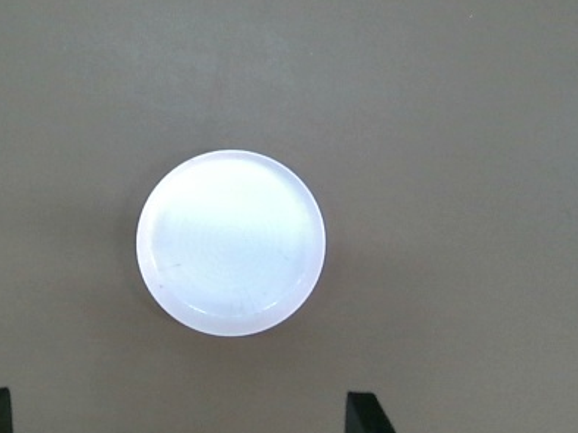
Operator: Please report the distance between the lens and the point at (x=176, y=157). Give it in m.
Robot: 0.559 meters.
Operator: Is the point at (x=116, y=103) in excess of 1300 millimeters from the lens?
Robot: No.
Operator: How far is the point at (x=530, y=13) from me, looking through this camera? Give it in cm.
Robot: 58.4 centimeters.
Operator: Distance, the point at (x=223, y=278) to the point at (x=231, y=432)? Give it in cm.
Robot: 16.9 centimeters.
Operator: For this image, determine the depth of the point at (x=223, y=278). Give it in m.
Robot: 0.571 meters.
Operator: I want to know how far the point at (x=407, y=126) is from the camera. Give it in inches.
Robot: 23.0 inches.
